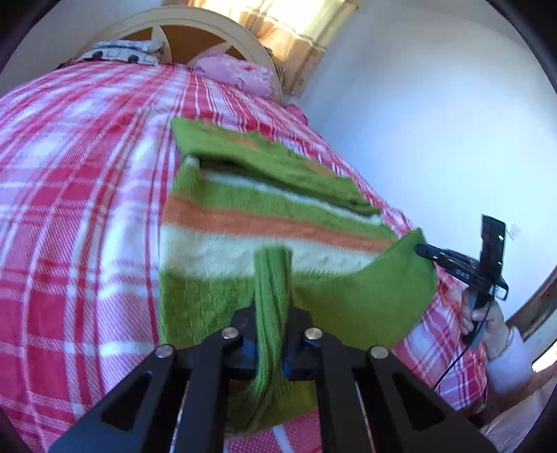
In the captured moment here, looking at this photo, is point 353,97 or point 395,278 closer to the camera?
point 395,278

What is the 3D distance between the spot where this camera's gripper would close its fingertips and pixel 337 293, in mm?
81

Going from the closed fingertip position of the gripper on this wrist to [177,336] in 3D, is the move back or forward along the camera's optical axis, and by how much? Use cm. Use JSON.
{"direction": "back", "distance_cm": 3.2}

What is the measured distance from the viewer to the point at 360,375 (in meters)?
0.064

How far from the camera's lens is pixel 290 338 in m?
0.081

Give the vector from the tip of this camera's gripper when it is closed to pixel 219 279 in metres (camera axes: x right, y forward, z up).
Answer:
(-0.035, 0.007, 0.006)

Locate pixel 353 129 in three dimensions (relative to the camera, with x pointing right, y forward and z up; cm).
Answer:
(79.3, 180.1, 103.9)

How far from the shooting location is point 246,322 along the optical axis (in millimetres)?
89

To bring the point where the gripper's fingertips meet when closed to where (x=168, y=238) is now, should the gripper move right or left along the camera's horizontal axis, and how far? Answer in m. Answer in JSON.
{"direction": "left", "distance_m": 0.071}

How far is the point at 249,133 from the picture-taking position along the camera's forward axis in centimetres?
40.4

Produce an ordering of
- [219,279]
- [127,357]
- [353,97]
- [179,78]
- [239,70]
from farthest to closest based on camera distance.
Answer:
1. [353,97]
2. [239,70]
3. [179,78]
4. [219,279]
5. [127,357]

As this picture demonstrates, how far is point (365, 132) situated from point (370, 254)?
6.172 ft

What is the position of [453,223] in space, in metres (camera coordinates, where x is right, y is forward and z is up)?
(1.220, 1.056, 0.082)

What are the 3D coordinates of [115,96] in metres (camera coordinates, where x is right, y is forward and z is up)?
(-0.338, 0.290, 0.301)

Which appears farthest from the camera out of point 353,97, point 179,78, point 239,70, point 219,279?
point 353,97

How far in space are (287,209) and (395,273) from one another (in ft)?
0.535

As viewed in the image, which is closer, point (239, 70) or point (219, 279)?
point (219, 279)

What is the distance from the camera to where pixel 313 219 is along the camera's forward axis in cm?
25.2

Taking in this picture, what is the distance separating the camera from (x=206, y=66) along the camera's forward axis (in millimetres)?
1034

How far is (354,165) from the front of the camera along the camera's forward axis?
180.9 cm

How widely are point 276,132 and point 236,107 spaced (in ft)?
0.787

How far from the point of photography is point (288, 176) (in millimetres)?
287

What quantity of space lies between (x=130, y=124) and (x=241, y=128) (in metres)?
0.262

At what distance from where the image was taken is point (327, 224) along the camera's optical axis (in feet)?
0.855

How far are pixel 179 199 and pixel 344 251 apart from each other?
0.182 m

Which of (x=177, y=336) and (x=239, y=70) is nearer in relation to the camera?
(x=177, y=336)

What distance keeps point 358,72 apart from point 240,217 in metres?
2.442
